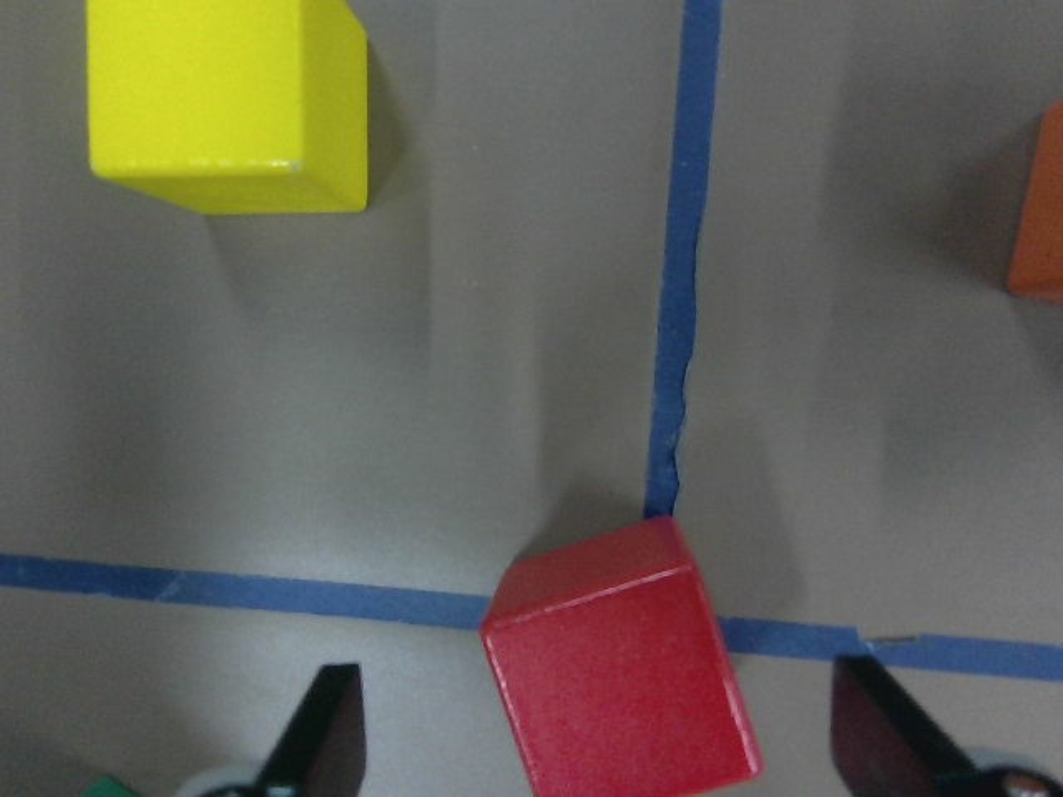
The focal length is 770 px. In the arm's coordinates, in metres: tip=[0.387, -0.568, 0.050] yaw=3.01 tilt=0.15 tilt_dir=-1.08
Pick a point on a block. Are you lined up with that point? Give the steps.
Block: at (617, 666)
Where the gripper would land: (592, 668)
Error right in the image ≈ 0.005 m
Error up in the image ≈ 0.001 m
Image right, in the arm's axes = (cos(yaw), sin(yaw)) = (cos(3.01), sin(3.01)) = (-0.991, 0.131)
Image up, in the arm's axes = (-sin(yaw), cos(yaw)) = (-0.131, -0.991)
Move = error right × image right + error up × image up = 0.005 × (-0.991, 0.131) + 0.001 × (-0.131, -0.991) = (-0.005, 0.000) m
Target = tip + move = (0.387, -0.568) + (-0.005, 0.000) = (0.382, -0.568) m
Distance to move = √((-0.005)² + 0.000²) = 0.005 m
Lined up (within 0.02 m)? 0.005 < 0.02, so yes
